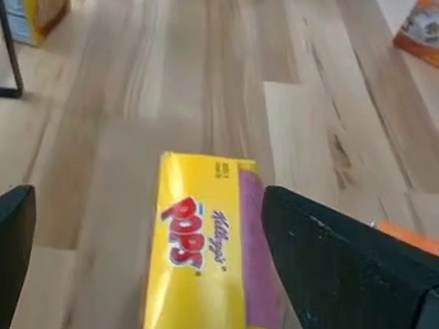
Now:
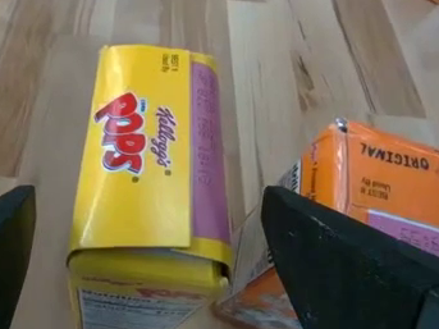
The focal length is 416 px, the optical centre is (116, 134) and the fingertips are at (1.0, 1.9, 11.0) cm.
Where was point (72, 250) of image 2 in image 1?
out of view
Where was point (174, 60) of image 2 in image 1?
[225, 168]
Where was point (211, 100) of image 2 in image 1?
[257, 202]
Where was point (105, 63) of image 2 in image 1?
[167, 169]
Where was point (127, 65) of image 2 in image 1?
[186, 173]
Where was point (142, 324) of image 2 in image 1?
out of view
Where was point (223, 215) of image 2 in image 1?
[271, 306]
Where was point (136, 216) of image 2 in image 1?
[200, 305]
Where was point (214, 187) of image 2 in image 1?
[263, 281]
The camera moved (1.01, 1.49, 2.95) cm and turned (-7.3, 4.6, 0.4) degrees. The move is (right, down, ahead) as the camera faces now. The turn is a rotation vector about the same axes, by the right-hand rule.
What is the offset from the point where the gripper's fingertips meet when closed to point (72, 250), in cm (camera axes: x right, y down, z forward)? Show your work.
Match in image 1: out of view, so can't triangulate
Estimated depth ≈ 10.0 cm
Right of the camera = (x - centre x) * depth / focal length = (72 - 116) * 10.0 / 416 = -1.1 cm
Down from the camera = (y - centre y) * depth / focal length = (250 - 134) * 10.0 / 416 = 2.8 cm
From the fingertips = (right, down, depth) - fingertips = (-1.1, 2.8, 10.0) - (1.0, 1.9, 11.0) = (-2.1, 0.9, -1.0) cm
Between the fingers? maybe
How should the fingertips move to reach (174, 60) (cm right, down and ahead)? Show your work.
Match in image 1: (225, 168)
Lens distortion: small
Corrected for the turn = (225, 168) rotated by (7.3, -4.6, -0.4) degrees = (190, 114)
Disparity in y = 114 - 60 = 54 px
Pixels from centre = 114 - 134 = -20 px
Depth = (focal length * move down - pixels from centre * move ahead) / disparity = (416 * 1.49 - (-20) * 2.95) / 54 = (619.84 - (-59)) / 54 = 678.84 / 54 = 12.6 cm
Right of the camera = (x - centre x) * depth / focal length = (174 - 116) * 12.6 / 416 = 1.8 cm
Down from the camera = (y - centre y) * depth / focal length = (60 - 134) * 12.6 / 416 = -2.2 cm
From the fingertips = (right, down, depth) - fingertips = (1.8, -2.2, 12.6) - (1.0, 1.9, 11.0) = (0.8, -4.1, 1.6) cm
Between the fingers? no
